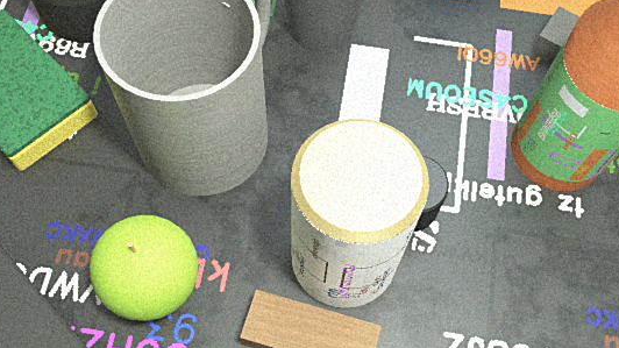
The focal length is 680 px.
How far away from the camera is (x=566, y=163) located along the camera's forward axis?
425mm

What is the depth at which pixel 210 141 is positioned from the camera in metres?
0.389

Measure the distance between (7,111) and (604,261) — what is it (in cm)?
39.7

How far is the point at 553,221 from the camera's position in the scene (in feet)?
1.465

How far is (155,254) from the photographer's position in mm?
373

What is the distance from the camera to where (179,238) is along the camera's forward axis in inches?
15.26

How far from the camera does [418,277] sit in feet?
1.403

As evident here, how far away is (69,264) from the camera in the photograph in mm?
427

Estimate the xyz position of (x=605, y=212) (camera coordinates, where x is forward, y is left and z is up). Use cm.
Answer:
(45.0, -19.7, -2.6)

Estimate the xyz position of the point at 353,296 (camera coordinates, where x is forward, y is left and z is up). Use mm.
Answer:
(391, -25, -71)

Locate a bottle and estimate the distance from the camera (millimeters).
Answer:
(613,75), 351 millimeters

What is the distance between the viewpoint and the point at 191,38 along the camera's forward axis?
0.437 m

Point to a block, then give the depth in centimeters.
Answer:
[311, 335], 39.0 centimeters

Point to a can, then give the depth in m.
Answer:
[354, 208], 0.315 m
